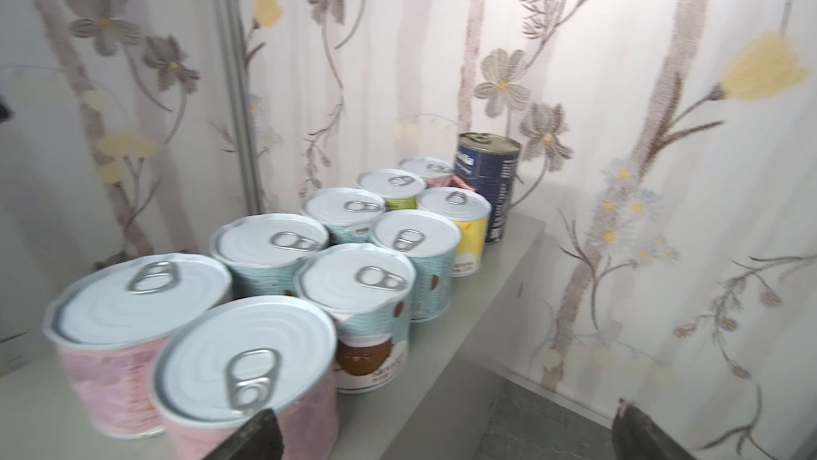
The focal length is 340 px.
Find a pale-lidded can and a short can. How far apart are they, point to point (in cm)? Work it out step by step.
Pale-lidded can: at (355, 280), depth ≈ 21.3 cm
Short can: at (262, 246), depth ≈ 23.2 cm
Gap in the image plane ≈ 7.2 cm
Depth gap = 23.2 − 21.3 = 1.9 cm
Total distance = √(gap in the image plane² + depth gap²) = √(7.2² + 1.9²) = 7.4 cm
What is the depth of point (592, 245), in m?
0.580
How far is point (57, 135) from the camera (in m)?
0.550
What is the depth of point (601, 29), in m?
0.472
